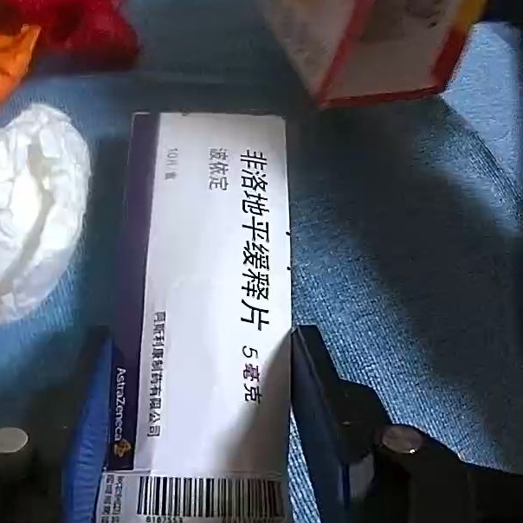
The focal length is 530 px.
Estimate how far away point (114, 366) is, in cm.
10.2
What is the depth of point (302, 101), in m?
0.20
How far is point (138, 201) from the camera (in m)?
0.12
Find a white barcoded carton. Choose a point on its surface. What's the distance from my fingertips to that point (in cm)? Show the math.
Where the fingertips would meet: at (195, 344), depth ≈ 13.1 cm
White barcoded carton: at (196, 491), depth ≈ 8.6 cm
Forward = object depth − fingertip depth = 8.6 − 13.1 = -4.5 cm
Right of the fingertips ≈ 0.0 cm
Down from the fingertips ≈ 1.6 cm
Straight-line distance = √(forward² + right² + down²) = √((-4.5)² + 0.0² + 1.6²) = 4.8 cm
